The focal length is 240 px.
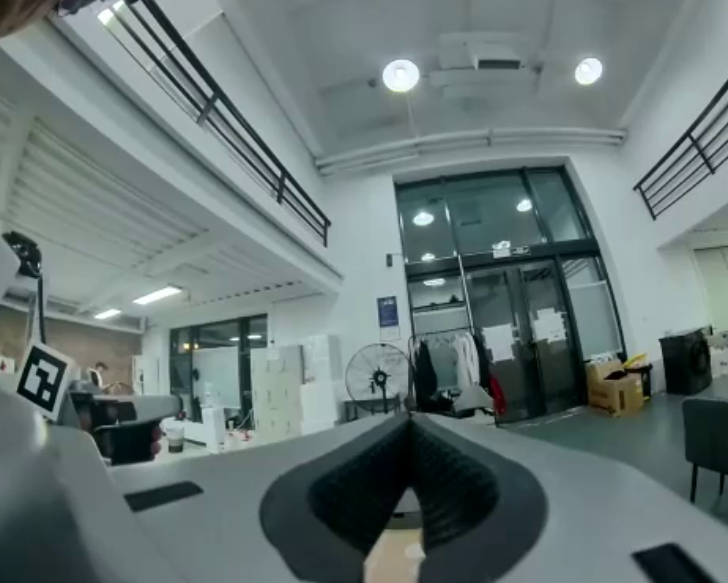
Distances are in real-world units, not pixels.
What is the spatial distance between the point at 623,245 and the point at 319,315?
536.5 cm

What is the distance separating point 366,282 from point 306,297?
1.062 meters

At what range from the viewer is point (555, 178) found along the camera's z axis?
3.617 m

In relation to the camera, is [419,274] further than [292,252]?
Yes

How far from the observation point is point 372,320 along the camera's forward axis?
360.3cm

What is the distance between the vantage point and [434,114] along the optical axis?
399.8 cm

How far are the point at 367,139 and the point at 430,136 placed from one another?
1.380 meters

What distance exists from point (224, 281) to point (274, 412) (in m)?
2.155

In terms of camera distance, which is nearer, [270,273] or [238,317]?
[270,273]

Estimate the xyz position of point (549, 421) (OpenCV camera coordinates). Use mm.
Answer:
(2509, 1849, 2443)

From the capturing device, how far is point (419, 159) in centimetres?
408.6

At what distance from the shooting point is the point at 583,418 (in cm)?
211.6

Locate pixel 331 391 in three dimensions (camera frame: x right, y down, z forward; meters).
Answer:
(-0.453, 1.311, 3.050)

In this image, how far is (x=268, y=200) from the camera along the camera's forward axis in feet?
7.306

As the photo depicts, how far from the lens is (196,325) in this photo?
522.2 cm

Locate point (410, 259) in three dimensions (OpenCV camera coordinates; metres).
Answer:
(0.784, -0.556, 4.008)

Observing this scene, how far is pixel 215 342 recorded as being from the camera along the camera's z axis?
498.2cm

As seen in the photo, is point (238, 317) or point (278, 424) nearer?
point (278, 424)

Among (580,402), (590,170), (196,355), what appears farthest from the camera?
(196,355)

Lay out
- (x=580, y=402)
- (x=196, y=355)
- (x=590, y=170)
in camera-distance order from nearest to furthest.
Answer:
(x=580, y=402), (x=590, y=170), (x=196, y=355)

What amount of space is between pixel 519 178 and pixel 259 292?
543.7cm

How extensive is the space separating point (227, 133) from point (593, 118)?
6.594 metres

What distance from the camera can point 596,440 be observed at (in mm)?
1524
